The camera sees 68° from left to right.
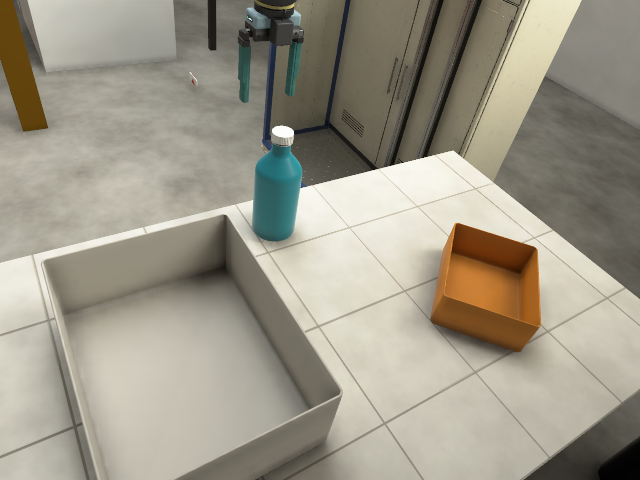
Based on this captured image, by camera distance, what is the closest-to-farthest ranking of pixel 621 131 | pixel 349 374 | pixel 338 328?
pixel 349 374 < pixel 338 328 < pixel 621 131

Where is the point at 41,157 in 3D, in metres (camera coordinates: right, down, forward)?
(-1.169, -0.346, 1.993)

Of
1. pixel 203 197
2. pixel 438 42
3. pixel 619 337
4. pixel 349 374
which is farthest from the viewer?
pixel 203 197

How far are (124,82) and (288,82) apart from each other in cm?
203.5

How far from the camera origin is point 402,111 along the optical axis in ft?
5.541

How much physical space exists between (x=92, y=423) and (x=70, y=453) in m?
0.047

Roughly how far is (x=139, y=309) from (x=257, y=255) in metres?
0.270

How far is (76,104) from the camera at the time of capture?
2324mm

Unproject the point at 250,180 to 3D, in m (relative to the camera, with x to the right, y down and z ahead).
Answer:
(-0.305, -0.261, 2.087)

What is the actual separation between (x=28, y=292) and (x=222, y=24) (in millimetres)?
2925

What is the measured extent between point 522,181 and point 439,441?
1918mm

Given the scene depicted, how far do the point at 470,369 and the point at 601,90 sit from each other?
3.062 m

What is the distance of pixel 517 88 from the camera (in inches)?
57.55

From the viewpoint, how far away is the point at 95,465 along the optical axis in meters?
0.555

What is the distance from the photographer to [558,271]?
3.778 feet

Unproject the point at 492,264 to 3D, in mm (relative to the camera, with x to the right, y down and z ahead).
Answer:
(409, 58, 1127)

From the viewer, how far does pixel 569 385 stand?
3.002 feet

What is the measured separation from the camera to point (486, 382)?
0.893 metres

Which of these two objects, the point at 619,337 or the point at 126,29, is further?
the point at 126,29

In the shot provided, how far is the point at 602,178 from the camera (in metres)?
2.545

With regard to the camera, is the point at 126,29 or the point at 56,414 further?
the point at 126,29

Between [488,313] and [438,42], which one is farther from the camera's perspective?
[438,42]

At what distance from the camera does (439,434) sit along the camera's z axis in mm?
804
